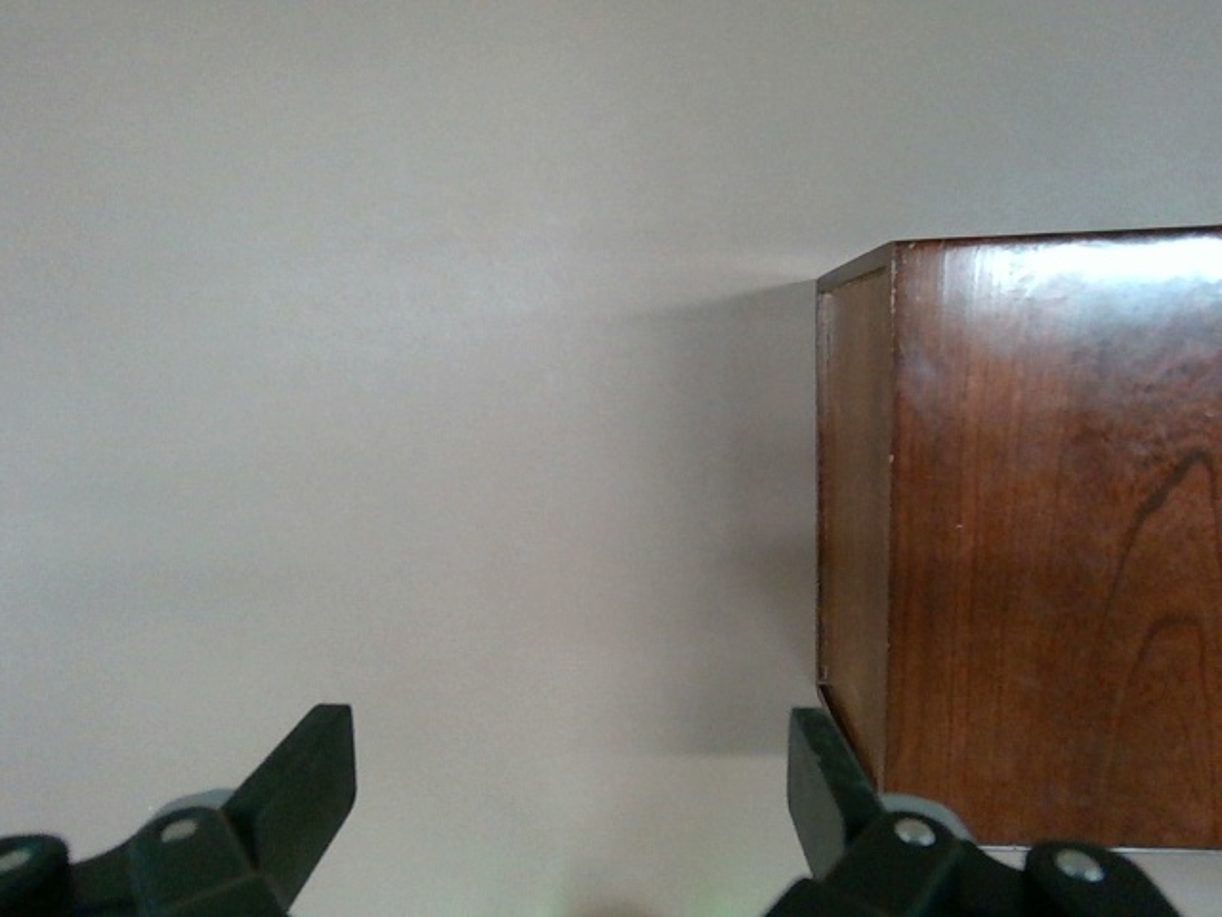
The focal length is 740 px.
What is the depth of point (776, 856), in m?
0.663
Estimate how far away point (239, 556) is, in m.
0.659
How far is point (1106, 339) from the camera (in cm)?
37.7
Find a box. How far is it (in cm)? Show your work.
Location: (1014, 533)
Edges: (1018, 237), (1018, 843)
Size in pixels = 843 - 237 = 606 px
Physical size ≈ 33.7 cm
Distance = focal length · physical size / size in pixels = 740 · 33.7 / 606 = 41.2 cm
